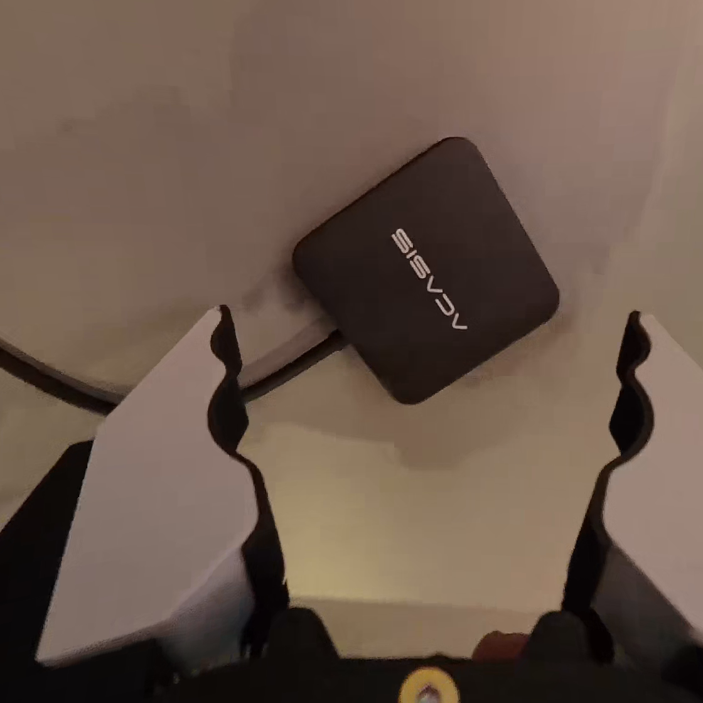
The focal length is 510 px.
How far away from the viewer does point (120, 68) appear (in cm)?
14.3

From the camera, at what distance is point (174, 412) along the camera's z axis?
9.7cm

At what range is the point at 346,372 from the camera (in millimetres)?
168

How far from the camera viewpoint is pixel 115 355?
0.170 meters

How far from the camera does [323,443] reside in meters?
0.177

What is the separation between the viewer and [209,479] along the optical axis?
0.269 ft

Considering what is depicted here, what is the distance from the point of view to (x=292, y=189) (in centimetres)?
15.1
